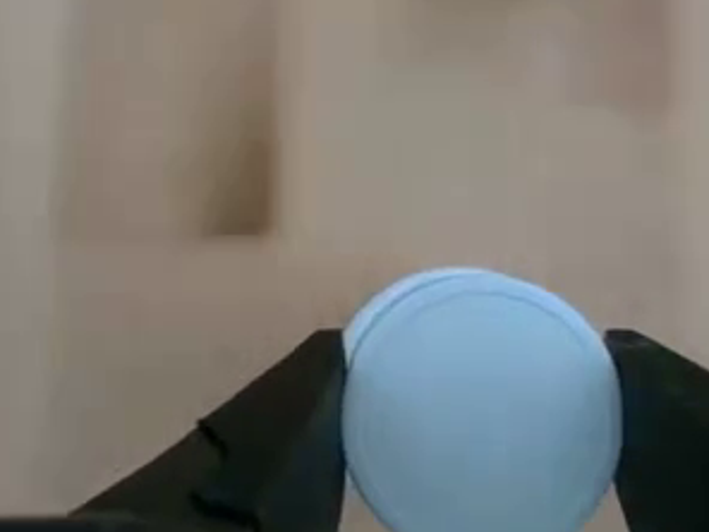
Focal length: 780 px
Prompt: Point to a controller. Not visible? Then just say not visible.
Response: not visible

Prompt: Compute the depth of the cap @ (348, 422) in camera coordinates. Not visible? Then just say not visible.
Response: 9.2 cm.

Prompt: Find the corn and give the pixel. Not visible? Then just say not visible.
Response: not visible

